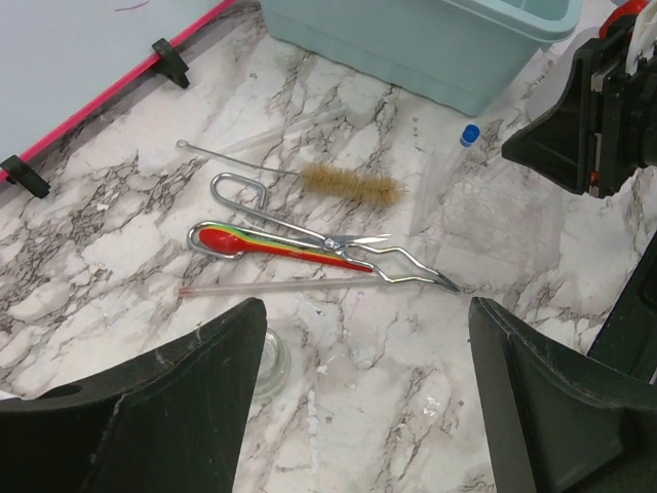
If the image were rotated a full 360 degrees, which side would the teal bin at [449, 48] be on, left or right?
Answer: Right
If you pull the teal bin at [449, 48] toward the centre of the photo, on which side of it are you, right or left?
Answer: Left
